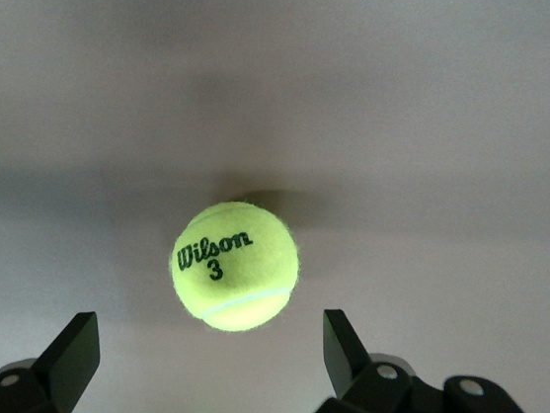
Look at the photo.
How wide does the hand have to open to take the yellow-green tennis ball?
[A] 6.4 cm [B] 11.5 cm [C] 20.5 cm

A

